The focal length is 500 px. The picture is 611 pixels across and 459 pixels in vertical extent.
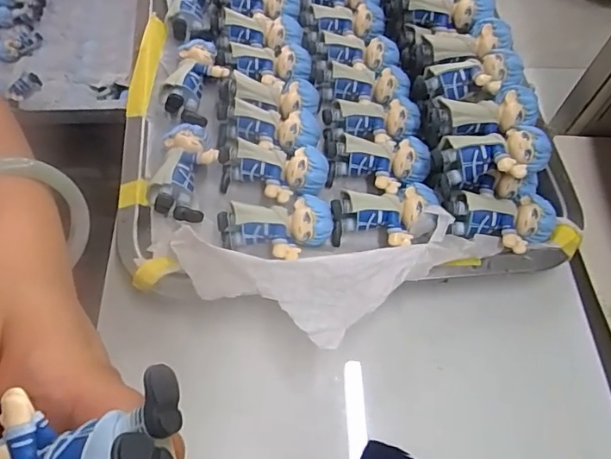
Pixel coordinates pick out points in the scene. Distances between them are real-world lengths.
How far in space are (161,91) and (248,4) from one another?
0.097m

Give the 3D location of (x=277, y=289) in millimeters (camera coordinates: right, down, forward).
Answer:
(-13, 27, 229)

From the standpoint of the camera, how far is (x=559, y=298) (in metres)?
0.277

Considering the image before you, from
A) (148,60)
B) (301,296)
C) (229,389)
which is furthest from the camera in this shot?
(148,60)

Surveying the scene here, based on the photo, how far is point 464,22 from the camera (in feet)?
1.073

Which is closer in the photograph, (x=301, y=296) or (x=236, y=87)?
(x=301, y=296)

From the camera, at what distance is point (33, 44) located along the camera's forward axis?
726 millimetres

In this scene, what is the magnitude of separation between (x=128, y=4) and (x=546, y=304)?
75.4 centimetres

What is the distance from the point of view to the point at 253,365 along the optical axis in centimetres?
26.0

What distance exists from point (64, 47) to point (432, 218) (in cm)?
68.1

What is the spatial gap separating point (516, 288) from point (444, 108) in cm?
10.9

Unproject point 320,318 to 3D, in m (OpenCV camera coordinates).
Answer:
(0.007, 0.040, 0.224)

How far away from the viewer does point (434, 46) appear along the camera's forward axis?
307 millimetres

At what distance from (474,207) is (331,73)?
0.426 feet

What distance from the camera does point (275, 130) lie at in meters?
0.306

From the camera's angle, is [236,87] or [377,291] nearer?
[377,291]

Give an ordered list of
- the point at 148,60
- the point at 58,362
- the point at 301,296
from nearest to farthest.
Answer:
the point at 58,362 → the point at 301,296 → the point at 148,60

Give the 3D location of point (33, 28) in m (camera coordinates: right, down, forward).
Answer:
(-0.397, -0.293, 0.730)

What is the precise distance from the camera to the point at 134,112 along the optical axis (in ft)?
1.009

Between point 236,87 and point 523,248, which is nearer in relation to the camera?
point 523,248

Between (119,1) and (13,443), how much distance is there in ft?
2.669

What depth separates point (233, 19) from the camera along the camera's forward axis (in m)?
0.343

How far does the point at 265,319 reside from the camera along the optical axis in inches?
10.46
